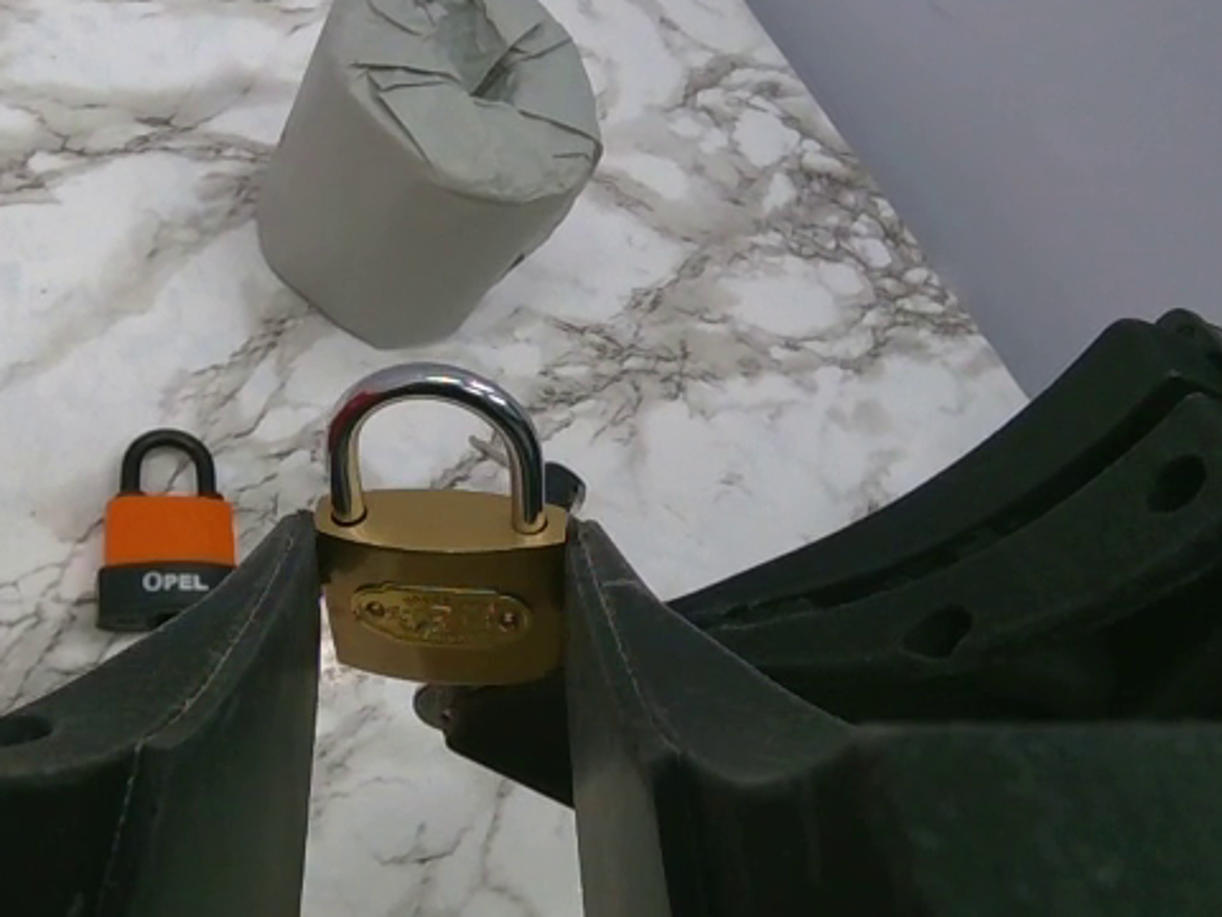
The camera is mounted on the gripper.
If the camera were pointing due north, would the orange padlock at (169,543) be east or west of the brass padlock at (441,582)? west
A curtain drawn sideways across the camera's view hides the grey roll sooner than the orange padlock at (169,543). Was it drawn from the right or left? right
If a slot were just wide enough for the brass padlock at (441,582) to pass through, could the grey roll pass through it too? no
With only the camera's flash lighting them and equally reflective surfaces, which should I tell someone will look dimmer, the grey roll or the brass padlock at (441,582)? the grey roll
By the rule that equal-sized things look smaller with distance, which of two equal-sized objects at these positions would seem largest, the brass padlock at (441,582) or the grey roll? the brass padlock
